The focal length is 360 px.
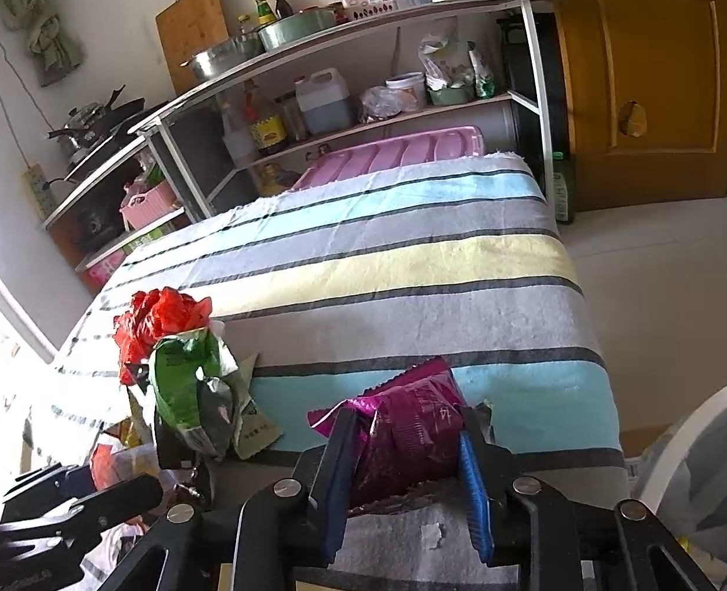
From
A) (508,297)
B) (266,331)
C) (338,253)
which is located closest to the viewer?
(508,297)

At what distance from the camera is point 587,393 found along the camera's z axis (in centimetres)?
12.6

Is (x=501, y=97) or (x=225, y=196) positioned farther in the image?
(x=225, y=196)

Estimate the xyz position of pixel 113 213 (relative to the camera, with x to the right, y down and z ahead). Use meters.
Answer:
(-0.935, -0.326, 1.079)

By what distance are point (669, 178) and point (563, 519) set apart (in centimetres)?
137.5

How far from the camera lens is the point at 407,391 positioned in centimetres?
11.5

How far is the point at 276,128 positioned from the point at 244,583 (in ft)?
4.149

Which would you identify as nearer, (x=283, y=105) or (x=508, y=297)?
(x=508, y=297)

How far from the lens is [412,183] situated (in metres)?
0.320

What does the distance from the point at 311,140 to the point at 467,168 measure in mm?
952

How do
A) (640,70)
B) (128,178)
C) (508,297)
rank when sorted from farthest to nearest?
1. (128,178)
2. (640,70)
3. (508,297)

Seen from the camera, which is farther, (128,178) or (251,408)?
(128,178)

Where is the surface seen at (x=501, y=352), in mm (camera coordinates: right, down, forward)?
(63, 26, 157)

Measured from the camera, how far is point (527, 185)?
0.871 ft

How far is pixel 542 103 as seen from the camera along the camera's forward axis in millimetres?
739

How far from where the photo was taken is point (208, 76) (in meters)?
0.876

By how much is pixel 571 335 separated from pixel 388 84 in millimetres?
1126

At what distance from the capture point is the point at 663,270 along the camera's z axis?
744 mm

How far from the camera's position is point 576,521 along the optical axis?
0.058 m

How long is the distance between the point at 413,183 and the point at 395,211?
0.160 feet

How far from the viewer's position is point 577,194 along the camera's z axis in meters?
0.985

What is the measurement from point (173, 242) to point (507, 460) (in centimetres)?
49.1

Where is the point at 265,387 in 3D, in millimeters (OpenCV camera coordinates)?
(-56, 50, 191)
